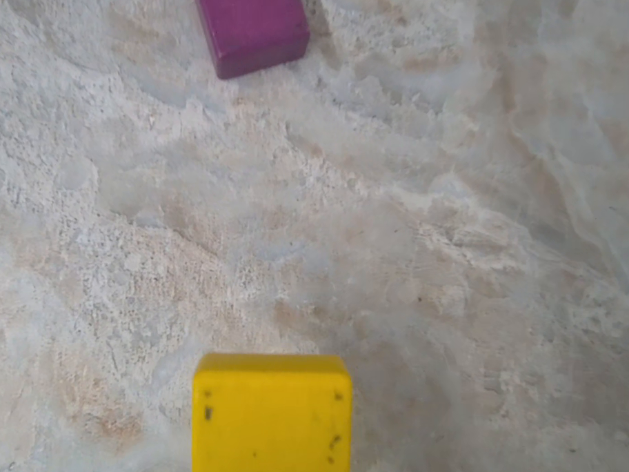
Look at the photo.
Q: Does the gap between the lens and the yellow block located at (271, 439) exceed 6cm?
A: yes
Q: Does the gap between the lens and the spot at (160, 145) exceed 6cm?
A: yes
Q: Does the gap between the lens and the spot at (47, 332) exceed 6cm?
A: yes
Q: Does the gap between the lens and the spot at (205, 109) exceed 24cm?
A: no
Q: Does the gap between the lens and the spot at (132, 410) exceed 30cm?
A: no
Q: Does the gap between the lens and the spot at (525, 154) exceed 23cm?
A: no
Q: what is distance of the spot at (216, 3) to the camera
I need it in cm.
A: 14.2
